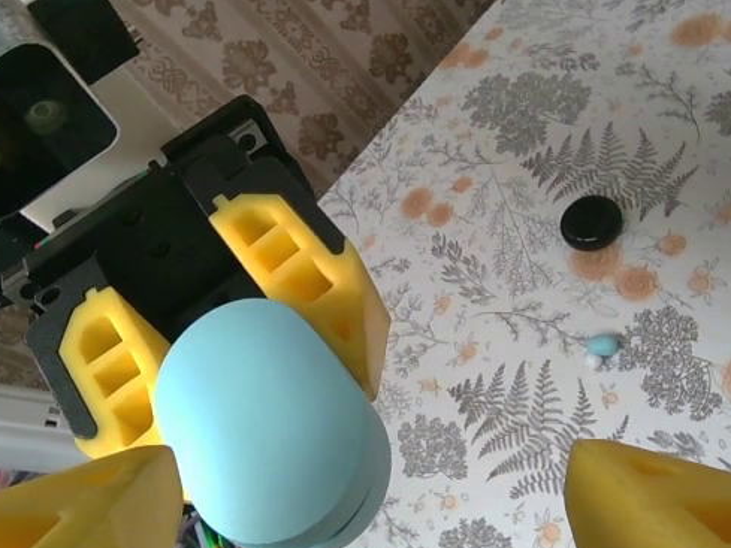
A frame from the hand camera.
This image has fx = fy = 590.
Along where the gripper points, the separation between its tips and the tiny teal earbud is 28.0 cm.
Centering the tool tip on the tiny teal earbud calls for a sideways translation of 17.2 cm to the right.
